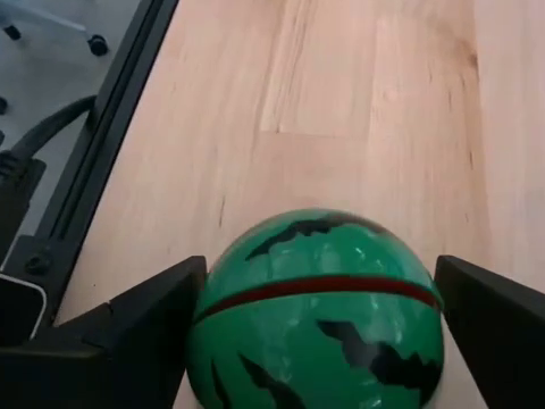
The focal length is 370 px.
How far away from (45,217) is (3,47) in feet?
5.540

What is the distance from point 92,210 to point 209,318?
0.309ft

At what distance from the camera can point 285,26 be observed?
178 millimetres

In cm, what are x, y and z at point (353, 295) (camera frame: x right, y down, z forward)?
(1.6, 1.8, 7.0)

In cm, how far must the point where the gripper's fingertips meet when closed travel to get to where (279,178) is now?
4.8

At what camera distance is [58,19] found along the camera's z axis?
135.8cm

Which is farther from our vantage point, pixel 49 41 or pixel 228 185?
pixel 49 41

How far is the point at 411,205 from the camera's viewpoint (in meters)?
0.134

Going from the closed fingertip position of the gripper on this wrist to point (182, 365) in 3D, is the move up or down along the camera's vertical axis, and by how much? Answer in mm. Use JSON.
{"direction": "down", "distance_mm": 20}

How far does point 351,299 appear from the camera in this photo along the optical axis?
70 mm

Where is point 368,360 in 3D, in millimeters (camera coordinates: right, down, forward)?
(18, 28, 66)

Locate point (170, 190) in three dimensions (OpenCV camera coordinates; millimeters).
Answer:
(-39, -5, 146)

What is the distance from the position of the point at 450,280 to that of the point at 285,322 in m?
0.054

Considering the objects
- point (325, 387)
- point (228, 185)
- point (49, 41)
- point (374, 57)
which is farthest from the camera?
point (49, 41)

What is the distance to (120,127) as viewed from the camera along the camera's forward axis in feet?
0.541

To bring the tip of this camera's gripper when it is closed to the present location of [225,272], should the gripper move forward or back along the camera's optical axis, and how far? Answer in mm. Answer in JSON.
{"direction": "back", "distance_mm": 26}

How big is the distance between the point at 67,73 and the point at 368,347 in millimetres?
1576

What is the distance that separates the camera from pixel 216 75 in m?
0.169

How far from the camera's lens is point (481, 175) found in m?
0.136

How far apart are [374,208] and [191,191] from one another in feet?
0.229

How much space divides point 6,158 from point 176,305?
84 mm

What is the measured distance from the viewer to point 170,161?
15.2 centimetres

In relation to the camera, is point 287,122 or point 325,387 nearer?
point 325,387

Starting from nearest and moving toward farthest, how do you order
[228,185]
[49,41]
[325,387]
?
1. [325,387]
2. [228,185]
3. [49,41]

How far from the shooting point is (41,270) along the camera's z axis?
136 mm

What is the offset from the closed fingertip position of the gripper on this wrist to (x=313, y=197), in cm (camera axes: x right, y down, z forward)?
(-0.1, -2.2, 3.1)

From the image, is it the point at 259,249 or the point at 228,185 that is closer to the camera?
the point at 259,249
